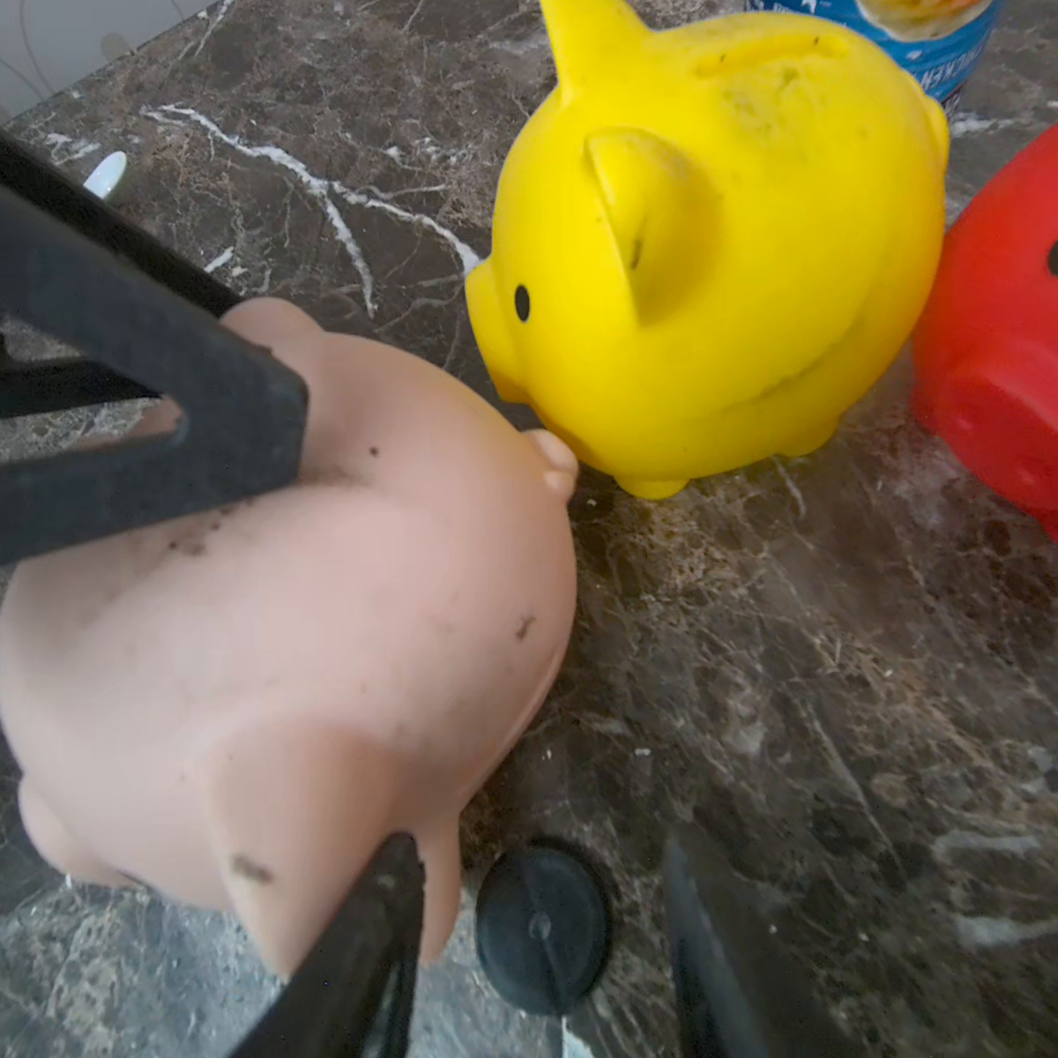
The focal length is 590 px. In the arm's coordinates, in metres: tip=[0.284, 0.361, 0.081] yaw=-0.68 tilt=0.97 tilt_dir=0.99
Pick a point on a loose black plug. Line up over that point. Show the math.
Loose black plug: at (544, 924)
Spot straight below the gripper: (578, 869)
Offset right in the image ≈ -0.009 m
Offset up in the image ≈ -0.011 m
Image right, in the arm's axes = (cos(yaw), sin(yaw)) = (cos(-0.68), sin(-0.68)) = (0.778, -0.629)
Image up, in the arm's axes = (-sin(yaw), cos(yaw)) = (0.629, 0.778)
Move = offset right * image right + offset up * image up = -0.009 * (0.778, -0.629) + (-0.011) * (0.629, 0.778) = (-0.014, -0.003) m
New position = tip + move = (0.284, 0.361) + (-0.014, -0.003) = (0.270, 0.358) m
Length of the move = sqrt((-0.014)^2 + (-0.003)^2) = 0.014 m
Already lined up (within 0.02 m)? 0.014 < 0.02, so yes
